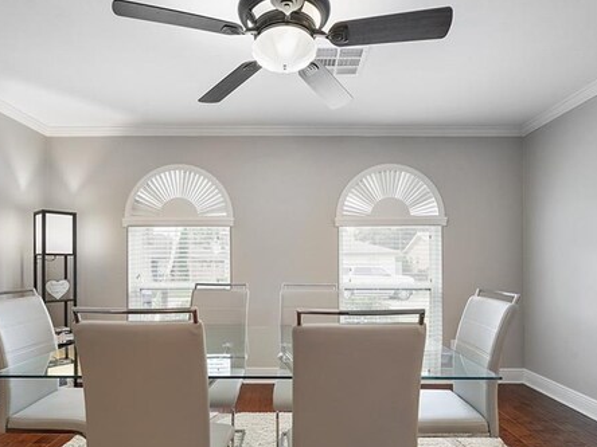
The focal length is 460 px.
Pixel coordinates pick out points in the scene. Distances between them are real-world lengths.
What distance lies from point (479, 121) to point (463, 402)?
117 inches

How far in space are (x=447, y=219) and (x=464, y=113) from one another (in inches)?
39.6

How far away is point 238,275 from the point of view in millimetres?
4480

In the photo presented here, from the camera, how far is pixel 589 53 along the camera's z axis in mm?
2969

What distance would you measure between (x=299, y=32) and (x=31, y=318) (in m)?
1.98

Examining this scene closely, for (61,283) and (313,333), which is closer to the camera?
(313,333)

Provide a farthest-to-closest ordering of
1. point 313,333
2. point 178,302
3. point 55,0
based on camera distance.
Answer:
point 178,302, point 55,0, point 313,333

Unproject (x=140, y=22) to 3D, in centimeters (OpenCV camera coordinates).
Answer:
(-84, -107, 246)

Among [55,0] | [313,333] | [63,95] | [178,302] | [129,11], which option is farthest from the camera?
[178,302]

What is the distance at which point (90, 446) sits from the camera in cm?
159

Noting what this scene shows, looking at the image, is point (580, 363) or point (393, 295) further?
point (393, 295)

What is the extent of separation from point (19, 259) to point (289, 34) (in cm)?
345

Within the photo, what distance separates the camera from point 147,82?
3352mm

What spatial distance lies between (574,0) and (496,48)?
553 mm

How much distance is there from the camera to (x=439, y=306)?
4540 mm

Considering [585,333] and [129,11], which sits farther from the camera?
[585,333]

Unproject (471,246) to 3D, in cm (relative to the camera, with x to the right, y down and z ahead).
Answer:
(168, 23, 456)

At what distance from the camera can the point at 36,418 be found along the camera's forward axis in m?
2.06

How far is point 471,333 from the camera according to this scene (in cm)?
248

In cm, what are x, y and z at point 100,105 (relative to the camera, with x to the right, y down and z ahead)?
(-165, -98, 384)

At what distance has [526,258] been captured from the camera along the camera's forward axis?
178 inches

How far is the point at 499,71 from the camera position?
325 centimetres

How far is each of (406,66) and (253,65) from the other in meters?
1.35
